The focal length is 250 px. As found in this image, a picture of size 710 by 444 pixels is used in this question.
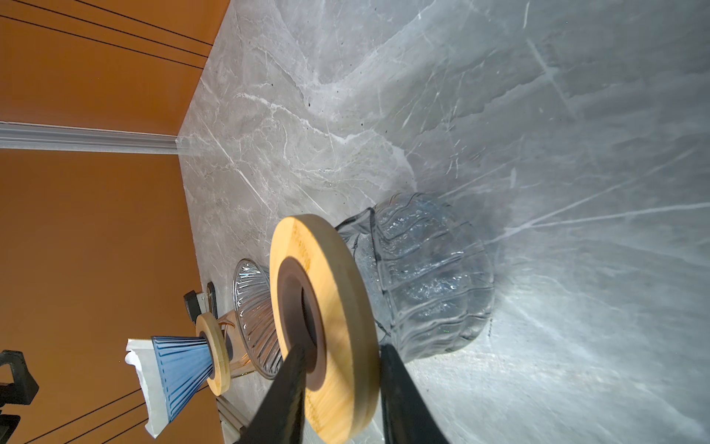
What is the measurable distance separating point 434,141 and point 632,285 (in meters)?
0.128

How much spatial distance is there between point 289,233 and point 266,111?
0.285 m

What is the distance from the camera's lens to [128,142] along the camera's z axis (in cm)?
70.6

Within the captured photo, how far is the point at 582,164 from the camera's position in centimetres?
12.9

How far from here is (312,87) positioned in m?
0.275

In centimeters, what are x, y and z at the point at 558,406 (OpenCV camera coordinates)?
(12.5, 10.6, 14.7)

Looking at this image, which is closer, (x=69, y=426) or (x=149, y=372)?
(x=149, y=372)

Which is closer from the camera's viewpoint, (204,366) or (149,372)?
(149,372)

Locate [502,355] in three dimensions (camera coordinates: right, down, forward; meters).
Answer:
(0.104, 0.088, 0.166)

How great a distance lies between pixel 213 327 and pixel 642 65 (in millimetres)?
413

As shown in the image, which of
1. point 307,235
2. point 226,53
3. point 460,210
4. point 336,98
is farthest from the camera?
point 226,53

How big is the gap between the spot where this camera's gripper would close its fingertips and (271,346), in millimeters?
203

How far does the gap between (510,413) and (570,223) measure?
12.5 centimetres

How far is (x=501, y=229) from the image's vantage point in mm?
158

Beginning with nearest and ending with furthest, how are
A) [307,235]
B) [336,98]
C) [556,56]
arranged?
[307,235]
[556,56]
[336,98]

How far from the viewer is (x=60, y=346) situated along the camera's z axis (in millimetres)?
568

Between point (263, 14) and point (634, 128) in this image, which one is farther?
point (263, 14)

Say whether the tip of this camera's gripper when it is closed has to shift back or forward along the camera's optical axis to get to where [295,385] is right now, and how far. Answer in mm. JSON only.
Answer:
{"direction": "back", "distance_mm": 21}

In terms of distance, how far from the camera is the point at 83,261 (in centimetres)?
61.1

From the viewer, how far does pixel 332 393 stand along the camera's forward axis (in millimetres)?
97

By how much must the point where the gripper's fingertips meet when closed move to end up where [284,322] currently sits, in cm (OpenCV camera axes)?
(-3.4, 0.6, 4.6)

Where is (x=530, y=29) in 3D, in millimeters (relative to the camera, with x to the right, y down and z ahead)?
(102, -96, 138)

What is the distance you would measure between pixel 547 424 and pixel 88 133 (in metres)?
0.994

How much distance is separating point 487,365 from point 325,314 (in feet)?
0.478

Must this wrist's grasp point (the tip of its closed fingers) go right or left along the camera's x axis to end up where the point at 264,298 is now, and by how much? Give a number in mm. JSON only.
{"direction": "left", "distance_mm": 92}

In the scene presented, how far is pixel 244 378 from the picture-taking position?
21.29 inches

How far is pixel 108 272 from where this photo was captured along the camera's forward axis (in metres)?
0.635
